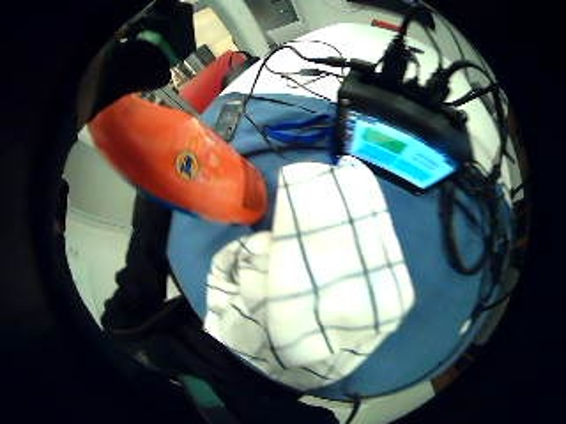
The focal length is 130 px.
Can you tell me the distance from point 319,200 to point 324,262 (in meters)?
0.060

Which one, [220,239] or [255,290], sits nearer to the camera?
[255,290]

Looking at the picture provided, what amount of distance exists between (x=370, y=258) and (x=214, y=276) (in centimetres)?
18.0

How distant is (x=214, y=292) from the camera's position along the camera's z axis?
0.459 ft

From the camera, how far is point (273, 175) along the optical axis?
186mm

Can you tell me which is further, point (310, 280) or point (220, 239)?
point (220, 239)

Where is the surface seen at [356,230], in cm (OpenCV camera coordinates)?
(6.3, 2.4, 11.3)

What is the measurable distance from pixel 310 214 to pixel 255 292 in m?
0.099

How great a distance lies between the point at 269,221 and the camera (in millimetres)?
168

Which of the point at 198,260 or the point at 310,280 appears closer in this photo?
the point at 310,280

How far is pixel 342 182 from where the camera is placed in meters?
0.134

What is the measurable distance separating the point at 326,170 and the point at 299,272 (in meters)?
0.110

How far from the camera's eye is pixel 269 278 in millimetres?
113

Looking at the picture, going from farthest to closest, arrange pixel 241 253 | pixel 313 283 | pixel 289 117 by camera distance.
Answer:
pixel 289 117 → pixel 241 253 → pixel 313 283

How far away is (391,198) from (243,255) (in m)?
0.187

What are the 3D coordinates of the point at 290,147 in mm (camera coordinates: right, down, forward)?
(6, -87, 194)

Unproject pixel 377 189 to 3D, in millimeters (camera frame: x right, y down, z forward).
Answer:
(97, -15, 126)

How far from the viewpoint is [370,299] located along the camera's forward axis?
0.084m

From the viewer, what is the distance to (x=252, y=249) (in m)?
0.144

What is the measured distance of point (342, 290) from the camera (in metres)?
0.093

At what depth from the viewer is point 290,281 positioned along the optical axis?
0.106 m

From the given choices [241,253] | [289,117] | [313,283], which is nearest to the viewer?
[313,283]

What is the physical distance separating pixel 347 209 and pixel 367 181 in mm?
42
